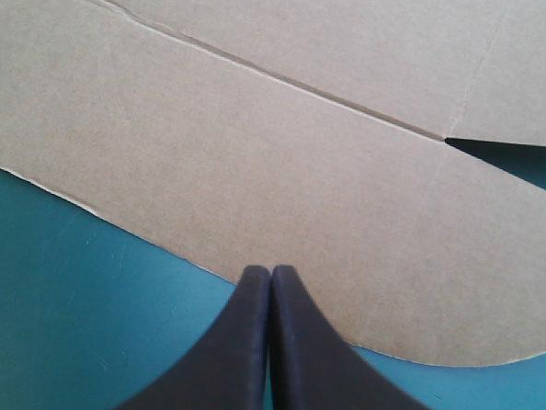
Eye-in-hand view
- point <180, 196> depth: 221 millimetres.
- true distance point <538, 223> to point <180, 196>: 168 millimetres.
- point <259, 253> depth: 214 millimetres.
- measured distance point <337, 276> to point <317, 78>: 101 millimetres.
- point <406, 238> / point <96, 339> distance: 148 millimetres.
